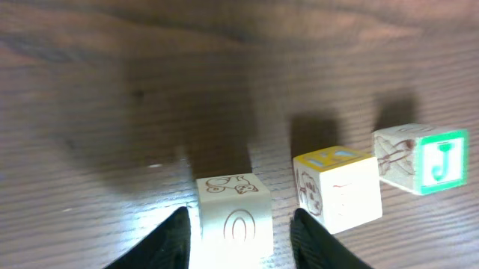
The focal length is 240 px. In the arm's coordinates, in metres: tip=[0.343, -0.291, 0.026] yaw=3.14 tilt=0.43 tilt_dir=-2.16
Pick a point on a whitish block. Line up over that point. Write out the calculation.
Whitish block: at (235, 196)
Spot straight below the gripper: (236, 216)
Error right in the image ≈ 0.000 m
Error up in the image ≈ 0.008 m
Image right, in the arm's axes = (cos(yaw), sin(yaw)) = (cos(3.14), sin(3.14)) = (-1.000, 0.002)
Image up, in the arm's axes = (-sin(yaw), cos(yaw)) = (-0.002, -1.000)
Move = error right × image right + error up × image up = 0.000 × (-1.000, 0.002) + 0.008 × (-0.002, -1.000) = (0.000, -0.008) m
New position = tip + move = (0.343, -0.291) + (0.000, -0.008) = (0.343, -0.299) m
Distance to move = √(0.000² + (-0.008)²) = 0.008 m
Lined up before moving (within 0.02 m)? 0.008 < 0.02, so yes
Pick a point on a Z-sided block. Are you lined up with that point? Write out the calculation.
Z-sided block: at (337, 176)
Spot straight below the gripper: (236, 216)
Error right in the image ≈ 0.046 m
Error up in the image ≈ 0.014 m
Image right, in the arm's axes = (cos(yaw), sin(yaw)) = (cos(3.14), sin(3.14)) = (-1.000, 0.002)
Image up, in the arm's axes = (-sin(yaw), cos(yaw)) = (-0.002, -1.000)
Move = error right × image right + error up × image up = 0.046 × (-1.000, 0.002) + 0.014 × (-0.002, -1.000) = (-0.046, -0.014) m
New position = tip + move = (0.343, -0.291) + (-0.046, -0.014) = (0.297, -0.305) m
Distance to move = √((-0.046)² + (-0.014)²) = 0.048 m
Lined up (within 0.02 m)? 0.048 ≥ 0.02, so no
